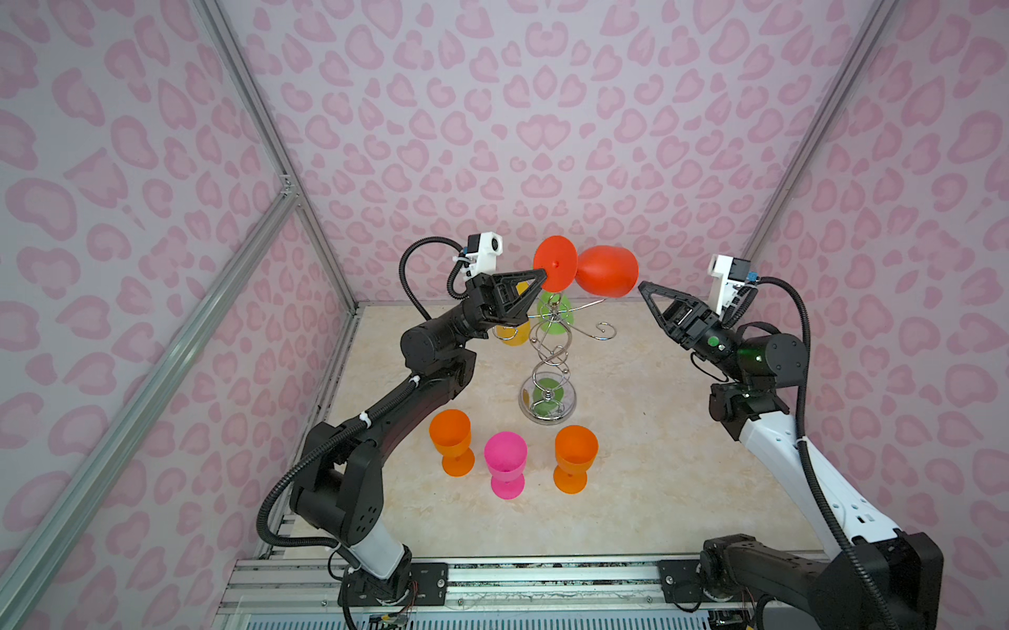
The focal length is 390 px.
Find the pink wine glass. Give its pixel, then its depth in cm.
(507, 451), 77.4 cm
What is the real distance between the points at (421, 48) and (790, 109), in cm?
78.1
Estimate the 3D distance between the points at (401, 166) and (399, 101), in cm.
14.2
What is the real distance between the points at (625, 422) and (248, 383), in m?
0.852
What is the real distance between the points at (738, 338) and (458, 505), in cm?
63.8
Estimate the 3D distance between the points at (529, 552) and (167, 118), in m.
0.993
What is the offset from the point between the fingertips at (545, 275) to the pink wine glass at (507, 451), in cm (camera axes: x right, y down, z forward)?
-6.0, 31.1, 23.2
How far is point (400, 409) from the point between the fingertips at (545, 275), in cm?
26.6
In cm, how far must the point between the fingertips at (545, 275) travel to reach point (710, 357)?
27.7
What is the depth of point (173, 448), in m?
0.651
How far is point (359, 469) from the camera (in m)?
0.441
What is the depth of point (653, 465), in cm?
90.3
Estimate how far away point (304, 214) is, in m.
0.991
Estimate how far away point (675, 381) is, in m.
1.045
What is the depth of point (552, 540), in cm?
80.0
